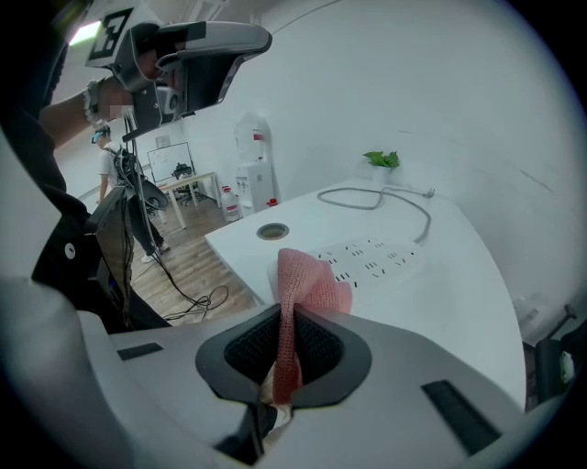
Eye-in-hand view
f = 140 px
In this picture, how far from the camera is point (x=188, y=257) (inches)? Roughly 58.3 inches.
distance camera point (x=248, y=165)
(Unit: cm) Around 120.6 centimeters.
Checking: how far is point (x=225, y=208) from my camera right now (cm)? It's about 212.2 centimeters away.
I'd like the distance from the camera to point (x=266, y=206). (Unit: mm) It's roughly 1499 millimeters from the lens.
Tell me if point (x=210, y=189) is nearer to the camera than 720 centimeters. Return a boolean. true
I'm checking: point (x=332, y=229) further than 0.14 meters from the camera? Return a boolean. true
